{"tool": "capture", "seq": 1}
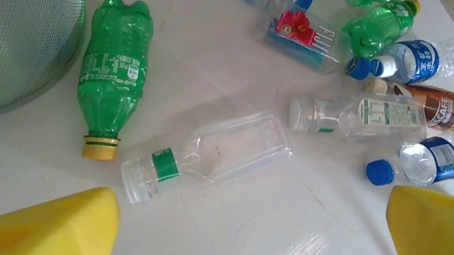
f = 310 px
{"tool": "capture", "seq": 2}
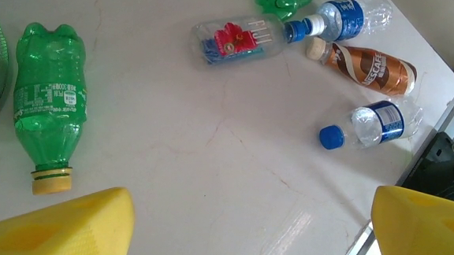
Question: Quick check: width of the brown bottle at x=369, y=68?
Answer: Roughly 2.1 in.

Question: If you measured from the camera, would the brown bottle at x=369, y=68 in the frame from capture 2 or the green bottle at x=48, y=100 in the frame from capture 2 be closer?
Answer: The green bottle is nearer the lens.

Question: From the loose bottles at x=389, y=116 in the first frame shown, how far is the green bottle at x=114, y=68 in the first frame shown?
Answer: It's about 12.0 in.

